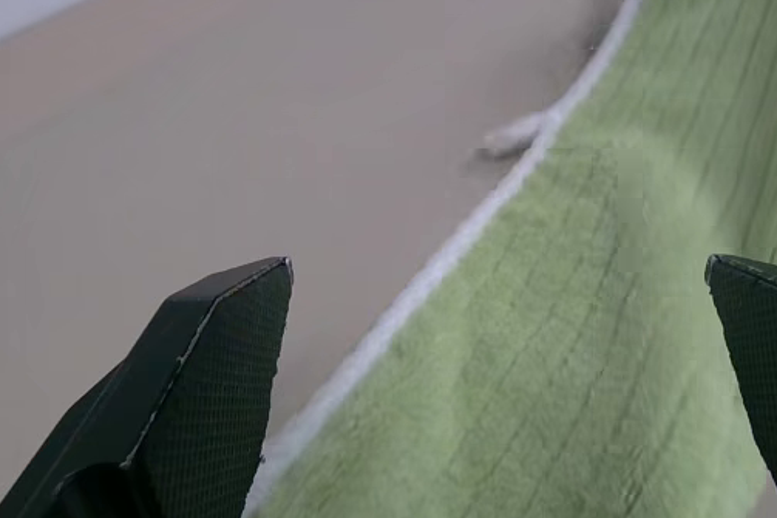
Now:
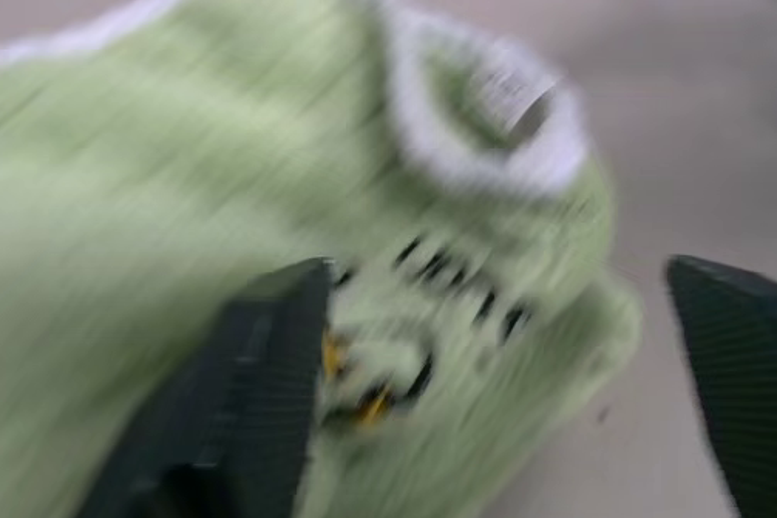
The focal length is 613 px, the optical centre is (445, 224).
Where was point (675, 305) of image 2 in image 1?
on the gripper
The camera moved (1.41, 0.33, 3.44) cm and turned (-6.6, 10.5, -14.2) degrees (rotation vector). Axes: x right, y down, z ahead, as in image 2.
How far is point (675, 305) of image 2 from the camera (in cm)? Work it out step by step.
In image 1: it moves with the camera, so can't triangulate
Estimated depth ≈ 10.2 cm
